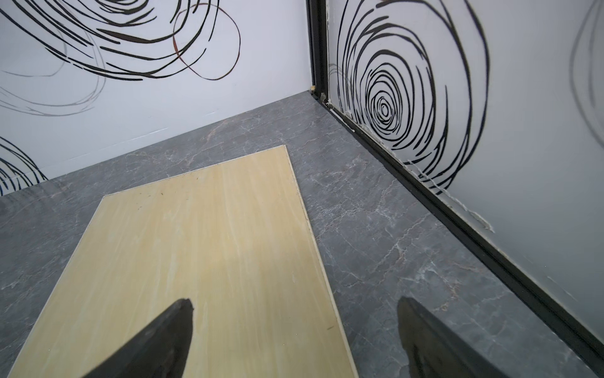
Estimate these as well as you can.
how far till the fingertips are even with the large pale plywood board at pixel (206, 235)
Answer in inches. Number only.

5.6

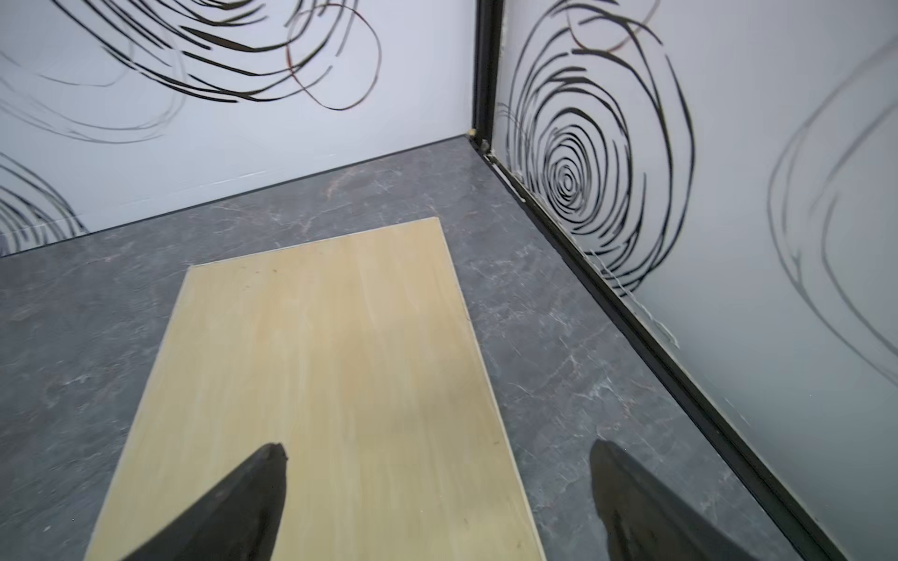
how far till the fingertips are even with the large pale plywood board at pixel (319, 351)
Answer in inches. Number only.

6.8

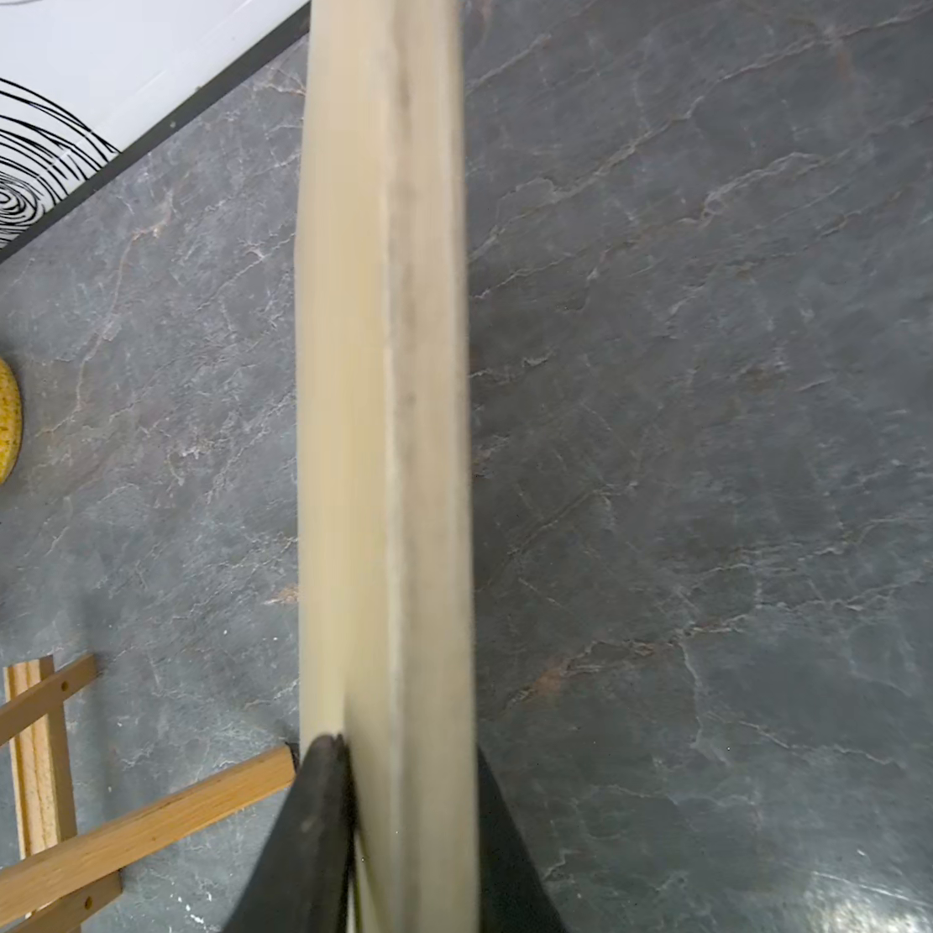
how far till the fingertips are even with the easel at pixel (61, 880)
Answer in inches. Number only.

3.8

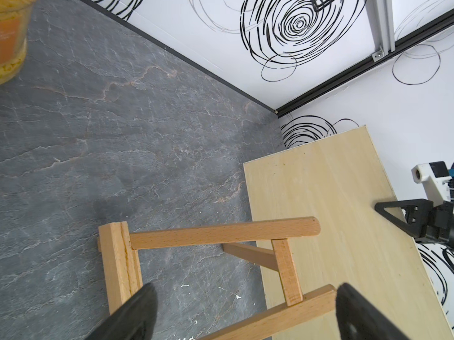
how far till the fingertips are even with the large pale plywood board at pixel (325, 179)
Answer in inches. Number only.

13.7

